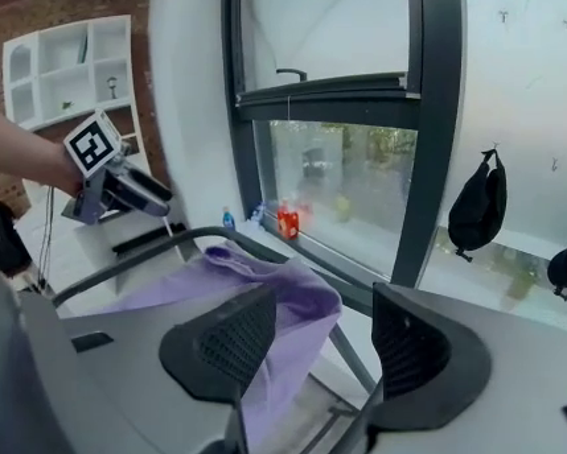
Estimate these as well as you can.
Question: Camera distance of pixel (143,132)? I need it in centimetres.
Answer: It's about 151.0 cm away.

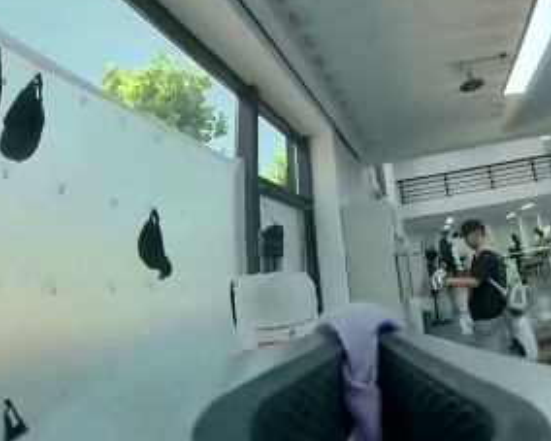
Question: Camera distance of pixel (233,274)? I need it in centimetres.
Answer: It's about 172.0 cm away.

